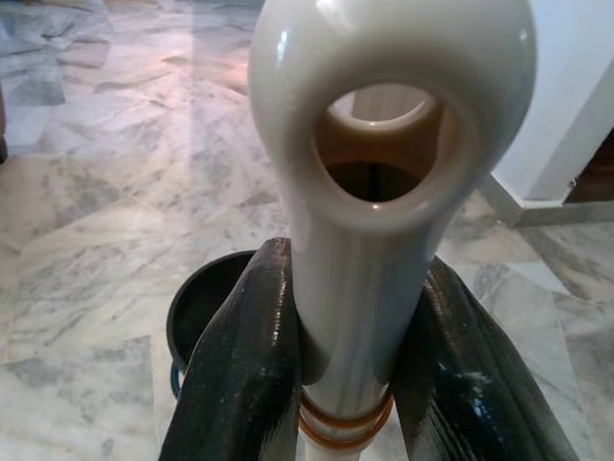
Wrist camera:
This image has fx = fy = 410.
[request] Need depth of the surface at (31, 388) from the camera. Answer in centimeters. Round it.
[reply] 78 cm
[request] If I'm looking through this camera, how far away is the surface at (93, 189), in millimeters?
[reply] 1185 mm
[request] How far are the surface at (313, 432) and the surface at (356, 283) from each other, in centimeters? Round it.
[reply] 5 cm
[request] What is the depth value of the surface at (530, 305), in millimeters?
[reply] 1034 mm
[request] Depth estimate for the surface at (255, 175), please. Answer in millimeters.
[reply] 1311 mm
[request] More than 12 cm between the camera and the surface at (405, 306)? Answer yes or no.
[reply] no
